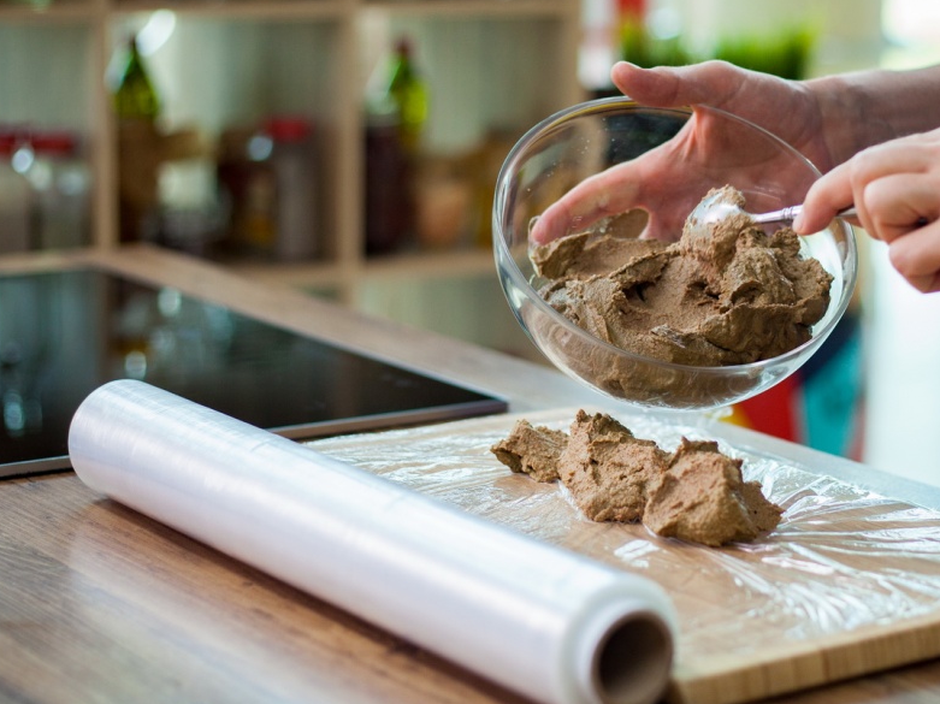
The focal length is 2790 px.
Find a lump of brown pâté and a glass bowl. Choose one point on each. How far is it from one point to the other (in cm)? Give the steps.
Lump of brown pâté: at (687, 287), depth ≈ 138.4 cm
Glass bowl: at (668, 207), depth ≈ 146.6 cm
Gap in the image plane ≈ 4.4 cm
Depth gap = 146.6 - 138.4 = 8.2 cm
Straight-line distance = √(gap in the image plane² + depth gap²) = √(4.4² + 8.2²) = 9.3 cm
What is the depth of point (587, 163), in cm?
150.1
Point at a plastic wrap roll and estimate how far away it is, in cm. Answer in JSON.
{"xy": [383, 555], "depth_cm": 119.2}
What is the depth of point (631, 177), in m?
1.460
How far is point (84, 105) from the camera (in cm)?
238.0
